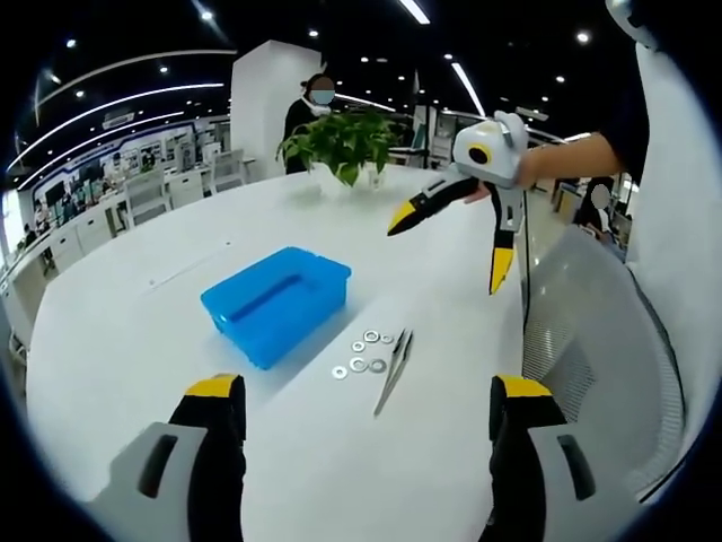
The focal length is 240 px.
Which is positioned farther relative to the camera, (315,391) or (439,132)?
(439,132)

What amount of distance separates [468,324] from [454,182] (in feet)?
0.621

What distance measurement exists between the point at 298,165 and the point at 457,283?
136.1 centimetres

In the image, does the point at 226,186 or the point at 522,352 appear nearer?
the point at 522,352

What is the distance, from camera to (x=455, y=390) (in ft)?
0.702

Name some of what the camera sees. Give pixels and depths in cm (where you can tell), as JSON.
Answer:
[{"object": "blue plastic container", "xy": [274, 304], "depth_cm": 31.2}, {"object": "person", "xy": [307, 102]}]

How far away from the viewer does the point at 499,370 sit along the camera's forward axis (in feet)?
0.757

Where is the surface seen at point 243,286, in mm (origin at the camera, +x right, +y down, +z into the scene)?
(-167, 20, 294)

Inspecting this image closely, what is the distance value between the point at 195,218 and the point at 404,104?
5.202m

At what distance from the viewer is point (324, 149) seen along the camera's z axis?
2.185ft

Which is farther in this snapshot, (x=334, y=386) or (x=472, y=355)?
(x=472, y=355)

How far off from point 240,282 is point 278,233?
26.5cm

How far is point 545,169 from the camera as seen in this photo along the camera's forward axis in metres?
0.229

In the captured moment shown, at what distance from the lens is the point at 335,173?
695 mm

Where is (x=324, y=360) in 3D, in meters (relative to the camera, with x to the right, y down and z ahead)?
(-0.045, 0.097, 0.244)

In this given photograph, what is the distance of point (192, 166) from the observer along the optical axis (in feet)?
7.736

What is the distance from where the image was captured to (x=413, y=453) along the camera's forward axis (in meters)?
0.157

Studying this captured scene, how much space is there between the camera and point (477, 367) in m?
0.237
